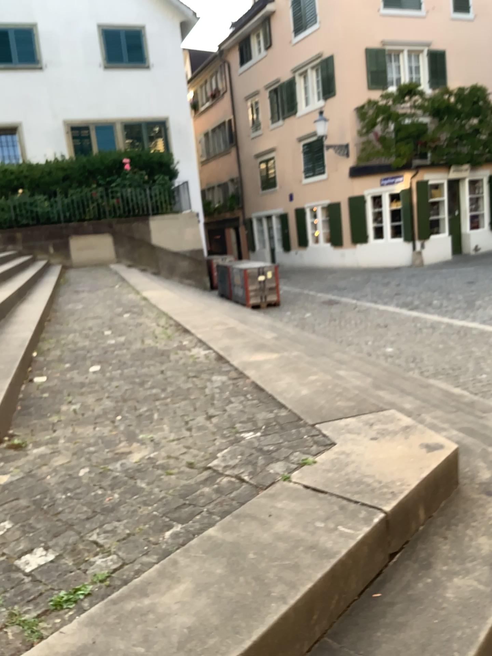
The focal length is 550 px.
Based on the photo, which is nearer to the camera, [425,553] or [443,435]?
[425,553]

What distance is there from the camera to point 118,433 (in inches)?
84.1

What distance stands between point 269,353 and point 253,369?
29cm

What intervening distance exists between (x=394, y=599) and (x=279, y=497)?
15.0 inches

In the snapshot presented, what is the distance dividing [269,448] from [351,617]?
65 centimetres

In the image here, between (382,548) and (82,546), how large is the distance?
768 mm

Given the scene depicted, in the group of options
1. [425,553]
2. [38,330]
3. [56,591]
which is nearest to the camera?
[56,591]

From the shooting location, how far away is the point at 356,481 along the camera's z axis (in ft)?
5.13

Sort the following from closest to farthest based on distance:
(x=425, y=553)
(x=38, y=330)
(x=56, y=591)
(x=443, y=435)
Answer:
(x=56, y=591) < (x=425, y=553) < (x=443, y=435) < (x=38, y=330)

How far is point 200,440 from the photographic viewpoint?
1.99m

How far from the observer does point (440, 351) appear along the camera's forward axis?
4.73 metres

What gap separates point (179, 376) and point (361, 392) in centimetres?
97

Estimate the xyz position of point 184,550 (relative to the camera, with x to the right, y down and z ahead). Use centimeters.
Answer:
(-15, 56, 135)

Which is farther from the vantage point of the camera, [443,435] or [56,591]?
[443,435]

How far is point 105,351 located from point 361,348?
7.00 feet

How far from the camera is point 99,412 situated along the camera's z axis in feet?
7.82

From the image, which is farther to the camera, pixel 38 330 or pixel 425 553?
pixel 38 330

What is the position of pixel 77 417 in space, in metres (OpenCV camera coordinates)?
(-0.71, 0.41, 2.34)

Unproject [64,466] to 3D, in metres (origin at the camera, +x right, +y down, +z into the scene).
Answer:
(-0.62, 0.50, 1.89)

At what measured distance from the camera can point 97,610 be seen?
1.17 m

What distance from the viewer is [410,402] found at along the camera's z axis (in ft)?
8.00

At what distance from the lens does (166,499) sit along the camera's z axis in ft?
5.25

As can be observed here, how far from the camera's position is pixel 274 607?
112 centimetres
